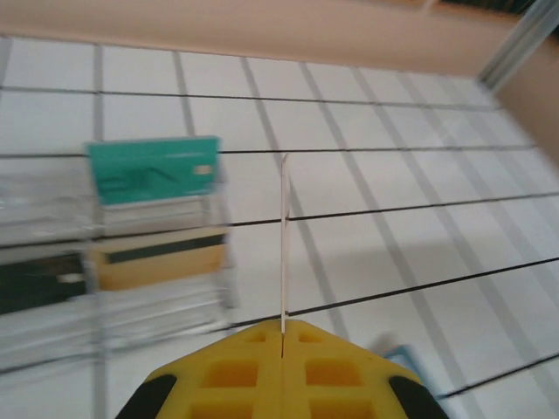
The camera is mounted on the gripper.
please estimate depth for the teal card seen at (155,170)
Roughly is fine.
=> 25 cm
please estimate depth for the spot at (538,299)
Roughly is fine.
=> 40 cm
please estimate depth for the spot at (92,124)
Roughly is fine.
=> 38 cm
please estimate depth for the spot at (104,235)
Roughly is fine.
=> 31 cm
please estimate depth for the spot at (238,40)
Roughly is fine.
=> 53 cm
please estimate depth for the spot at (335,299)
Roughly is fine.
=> 33 cm
